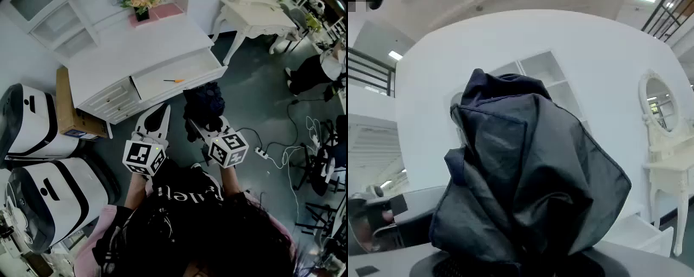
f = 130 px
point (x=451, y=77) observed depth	4.4ft.
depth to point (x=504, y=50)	4.0ft.
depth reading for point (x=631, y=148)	3.1ft.
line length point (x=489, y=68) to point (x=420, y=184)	5.0ft.
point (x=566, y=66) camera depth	3.7ft.
